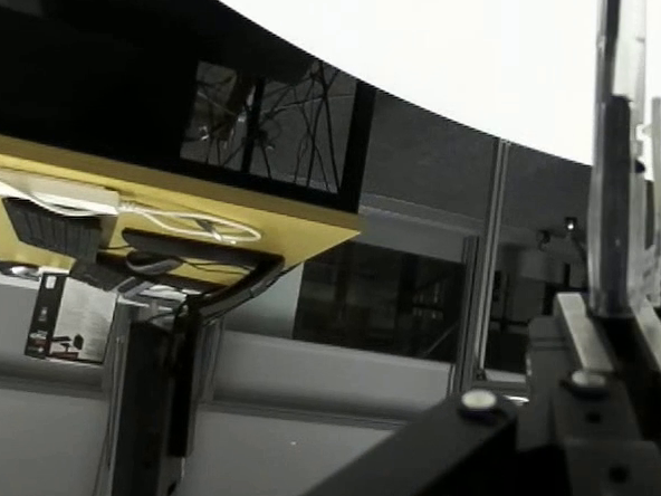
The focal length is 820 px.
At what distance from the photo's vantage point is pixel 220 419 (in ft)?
11.411

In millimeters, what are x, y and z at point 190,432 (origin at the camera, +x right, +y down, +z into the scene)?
(-227, 308, 1398)

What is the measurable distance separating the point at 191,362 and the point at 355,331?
231.0 centimetres

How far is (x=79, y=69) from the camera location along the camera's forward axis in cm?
128.7

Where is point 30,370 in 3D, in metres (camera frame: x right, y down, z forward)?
(-1.135, 0.474, 3.357)

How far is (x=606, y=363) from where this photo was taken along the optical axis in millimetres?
130

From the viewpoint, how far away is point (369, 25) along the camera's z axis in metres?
0.501

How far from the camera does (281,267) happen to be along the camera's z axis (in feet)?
4.690

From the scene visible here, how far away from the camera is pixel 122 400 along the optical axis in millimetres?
1110

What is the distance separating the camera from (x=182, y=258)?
1462mm

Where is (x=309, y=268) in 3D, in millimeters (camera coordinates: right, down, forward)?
(-82, 91, 3610)

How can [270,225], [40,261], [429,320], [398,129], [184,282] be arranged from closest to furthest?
[270,225] → [184,282] → [40,261] → [398,129] → [429,320]

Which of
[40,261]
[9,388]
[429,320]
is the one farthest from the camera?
[429,320]

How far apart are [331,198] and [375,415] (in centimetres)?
265.0

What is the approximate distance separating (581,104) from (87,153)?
66.4 cm

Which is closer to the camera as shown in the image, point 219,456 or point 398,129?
point 398,129

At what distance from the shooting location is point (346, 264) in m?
3.643

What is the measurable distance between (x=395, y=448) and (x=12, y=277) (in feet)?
8.017

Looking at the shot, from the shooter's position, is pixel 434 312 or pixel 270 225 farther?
pixel 434 312

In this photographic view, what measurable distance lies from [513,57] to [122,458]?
31.93 inches

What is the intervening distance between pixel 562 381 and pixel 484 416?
1.4 centimetres

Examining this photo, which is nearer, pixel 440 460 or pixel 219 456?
pixel 440 460

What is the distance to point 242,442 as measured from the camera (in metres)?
3.494
